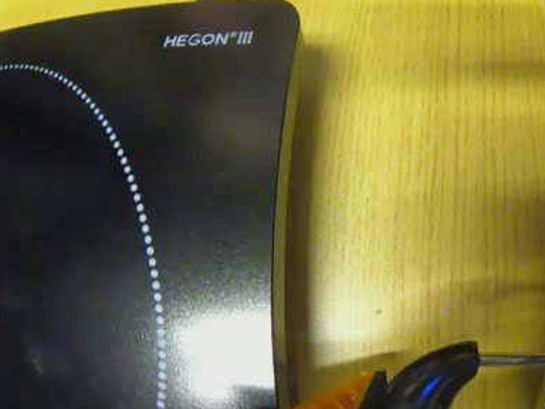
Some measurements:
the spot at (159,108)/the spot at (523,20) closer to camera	spot at (159,108)
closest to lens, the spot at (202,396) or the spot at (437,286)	spot at (202,396)
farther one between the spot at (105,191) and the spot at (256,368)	spot at (105,191)
